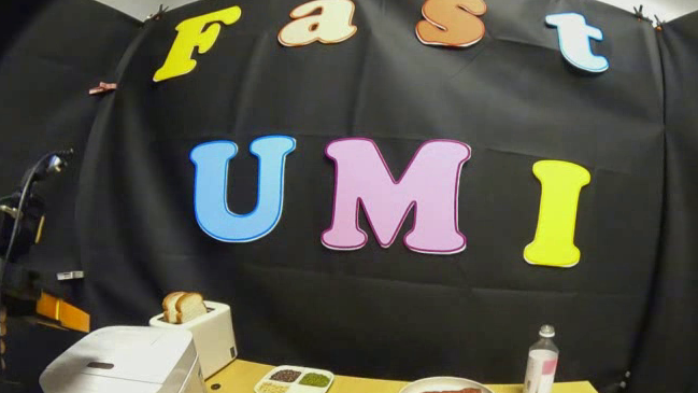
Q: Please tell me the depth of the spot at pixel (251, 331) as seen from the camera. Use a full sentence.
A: Seen from the camera, the spot at pixel (251, 331) lies at a depth of 0.888 m.
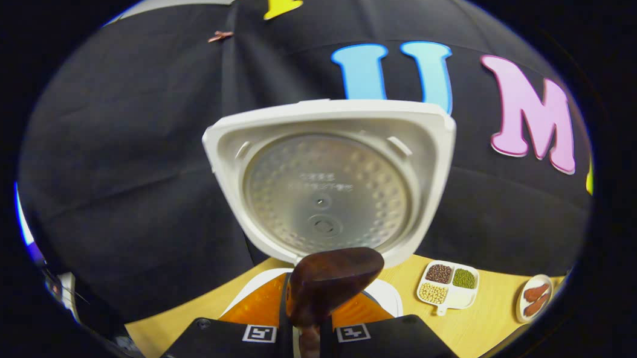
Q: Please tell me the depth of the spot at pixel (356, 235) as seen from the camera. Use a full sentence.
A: Seen from the camera, the spot at pixel (356, 235) lies at a depth of 0.208 m.
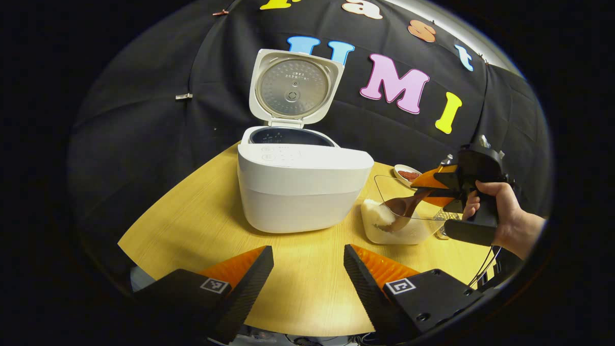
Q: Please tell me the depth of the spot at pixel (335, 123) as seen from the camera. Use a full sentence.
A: Seen from the camera, the spot at pixel (335, 123) lies at a depth of 0.757 m.
